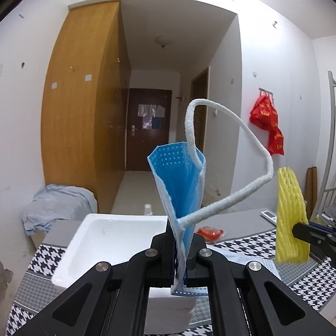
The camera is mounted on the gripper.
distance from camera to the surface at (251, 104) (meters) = 1.28
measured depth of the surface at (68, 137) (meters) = 1.20
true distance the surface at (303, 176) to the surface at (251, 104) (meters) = 1.36
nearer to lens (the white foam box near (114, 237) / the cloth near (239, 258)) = cloth
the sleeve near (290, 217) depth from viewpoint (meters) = 0.13
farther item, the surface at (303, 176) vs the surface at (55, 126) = surface at (303, 176)
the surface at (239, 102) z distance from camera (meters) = 1.29
